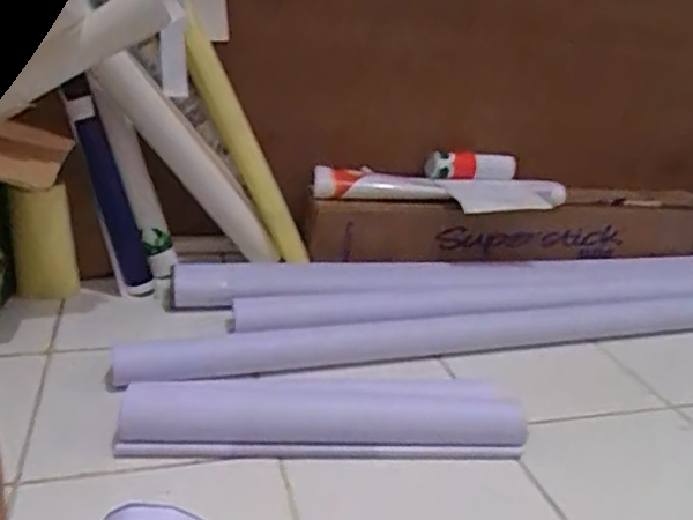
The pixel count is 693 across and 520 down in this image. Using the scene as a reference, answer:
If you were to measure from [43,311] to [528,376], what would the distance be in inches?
32.44

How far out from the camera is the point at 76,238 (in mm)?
1194

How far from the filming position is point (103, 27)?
93.7 centimetres

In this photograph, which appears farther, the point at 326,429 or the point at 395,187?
the point at 395,187

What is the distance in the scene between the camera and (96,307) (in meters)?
1.21

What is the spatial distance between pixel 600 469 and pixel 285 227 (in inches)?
28.73

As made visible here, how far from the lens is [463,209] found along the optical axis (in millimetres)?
1369

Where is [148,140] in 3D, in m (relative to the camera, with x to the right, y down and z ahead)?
(-0.363, -0.219, 1.221)

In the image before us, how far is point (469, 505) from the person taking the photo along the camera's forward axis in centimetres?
82.3

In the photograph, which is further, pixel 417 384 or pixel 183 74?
pixel 183 74

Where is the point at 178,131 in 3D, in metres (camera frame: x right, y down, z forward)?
(-0.303, -0.232, 1.202)

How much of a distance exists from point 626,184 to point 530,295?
0.47 m

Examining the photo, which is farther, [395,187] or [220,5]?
[395,187]

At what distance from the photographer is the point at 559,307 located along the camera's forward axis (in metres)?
1.22

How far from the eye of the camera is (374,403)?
90.9cm

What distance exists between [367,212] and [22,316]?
673mm

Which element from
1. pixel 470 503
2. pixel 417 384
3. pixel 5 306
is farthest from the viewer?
pixel 5 306

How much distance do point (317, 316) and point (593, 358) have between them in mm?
487

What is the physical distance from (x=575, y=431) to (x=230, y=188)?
0.76 meters

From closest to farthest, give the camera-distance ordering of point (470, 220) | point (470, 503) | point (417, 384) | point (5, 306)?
point (470, 503), point (417, 384), point (5, 306), point (470, 220)

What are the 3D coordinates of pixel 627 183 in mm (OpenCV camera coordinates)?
(642, -175, 1519)

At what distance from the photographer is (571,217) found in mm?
1558

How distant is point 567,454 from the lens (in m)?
0.90
